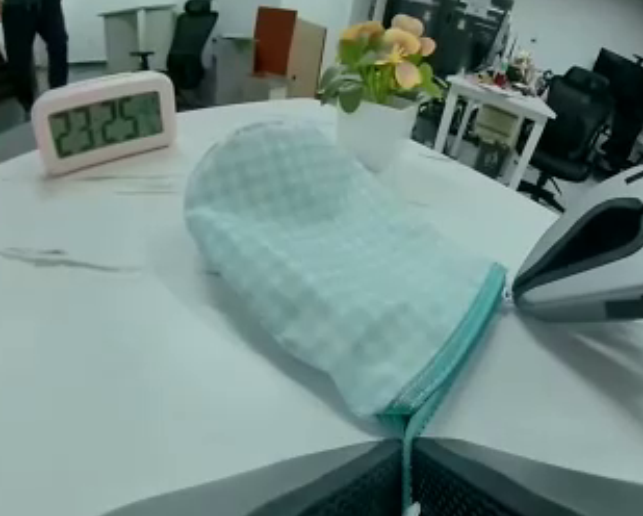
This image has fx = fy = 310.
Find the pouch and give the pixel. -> x=327, y=267
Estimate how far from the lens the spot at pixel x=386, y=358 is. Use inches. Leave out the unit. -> 5.0
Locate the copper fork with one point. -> Not in the image
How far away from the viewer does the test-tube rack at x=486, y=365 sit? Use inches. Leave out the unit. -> Not found
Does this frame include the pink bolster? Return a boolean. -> False
